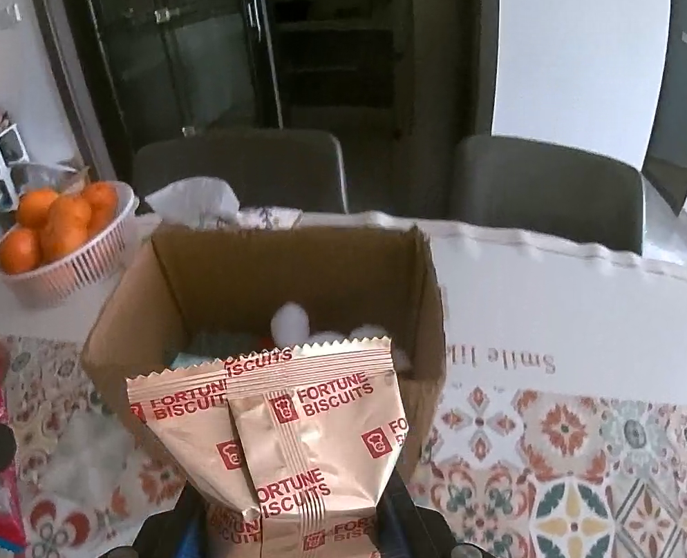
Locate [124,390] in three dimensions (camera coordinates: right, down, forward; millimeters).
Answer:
(-147, 71, 252)

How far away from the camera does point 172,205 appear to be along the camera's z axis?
52.3 cm

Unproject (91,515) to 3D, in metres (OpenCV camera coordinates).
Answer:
(-0.226, 0.206, 0.290)

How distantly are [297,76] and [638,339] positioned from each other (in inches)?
122.90

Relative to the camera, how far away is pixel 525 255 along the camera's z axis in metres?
0.575

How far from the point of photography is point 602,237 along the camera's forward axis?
2.118ft

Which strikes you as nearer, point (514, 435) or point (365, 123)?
point (514, 435)

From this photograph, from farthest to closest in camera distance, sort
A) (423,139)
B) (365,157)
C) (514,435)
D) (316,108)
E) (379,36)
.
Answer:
(316,108) > (379,36) > (365,157) > (423,139) > (514,435)

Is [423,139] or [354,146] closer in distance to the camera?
[423,139]

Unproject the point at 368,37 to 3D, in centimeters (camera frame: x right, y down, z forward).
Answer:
(23.1, -178.1, 276.0)

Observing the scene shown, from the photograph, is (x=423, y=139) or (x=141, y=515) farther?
(x=423, y=139)

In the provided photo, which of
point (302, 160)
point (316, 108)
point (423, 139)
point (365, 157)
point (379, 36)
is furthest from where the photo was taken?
point (316, 108)

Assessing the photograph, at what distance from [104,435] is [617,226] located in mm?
821

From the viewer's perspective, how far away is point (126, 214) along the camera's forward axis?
0.559 meters

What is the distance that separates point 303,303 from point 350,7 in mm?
3054

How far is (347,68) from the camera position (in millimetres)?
2939

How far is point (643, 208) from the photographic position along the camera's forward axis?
629 mm

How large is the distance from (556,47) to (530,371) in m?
1.184

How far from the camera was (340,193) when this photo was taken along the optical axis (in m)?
0.649

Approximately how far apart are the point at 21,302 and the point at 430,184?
154.1cm

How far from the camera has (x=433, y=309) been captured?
28.2 cm

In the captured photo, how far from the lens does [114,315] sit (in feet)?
0.936

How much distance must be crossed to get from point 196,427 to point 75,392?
424 mm
